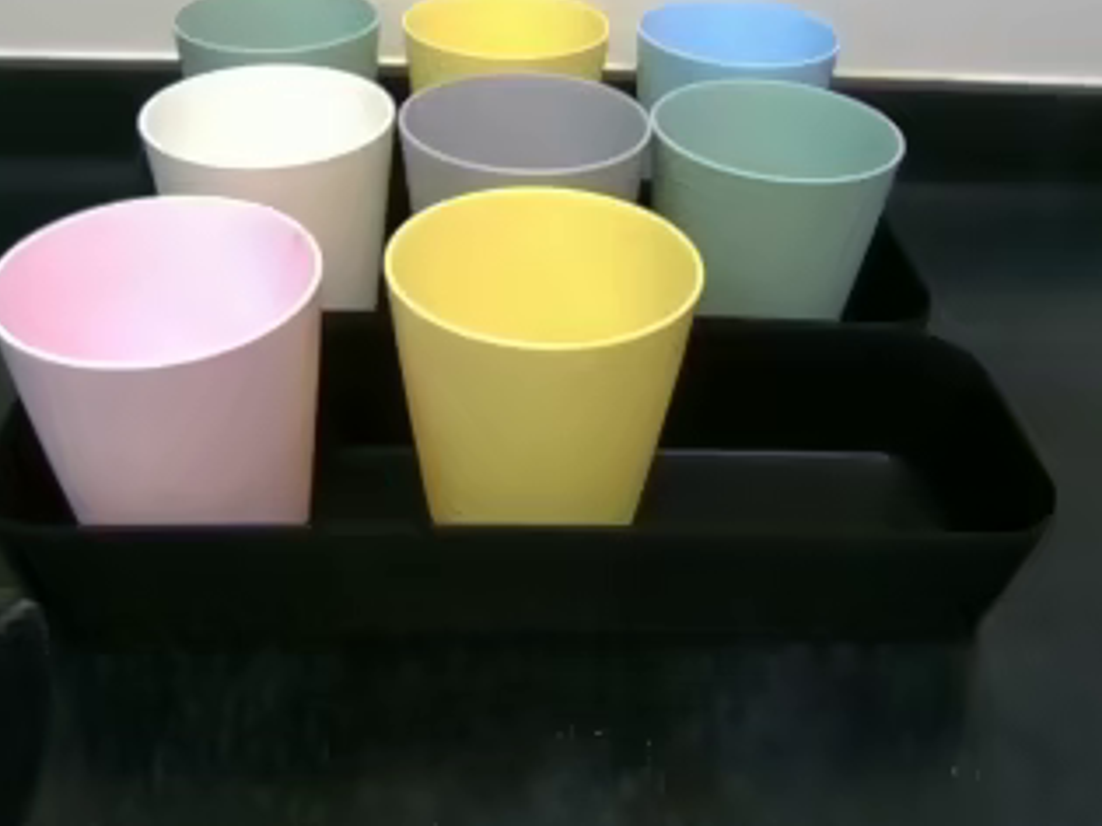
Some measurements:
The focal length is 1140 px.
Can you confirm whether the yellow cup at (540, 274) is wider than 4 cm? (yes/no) yes
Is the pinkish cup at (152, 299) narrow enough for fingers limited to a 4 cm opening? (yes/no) no
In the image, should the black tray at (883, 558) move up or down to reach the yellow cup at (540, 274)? up
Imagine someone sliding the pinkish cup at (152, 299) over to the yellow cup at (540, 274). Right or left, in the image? right
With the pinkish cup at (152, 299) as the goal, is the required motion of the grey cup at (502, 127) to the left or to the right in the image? left
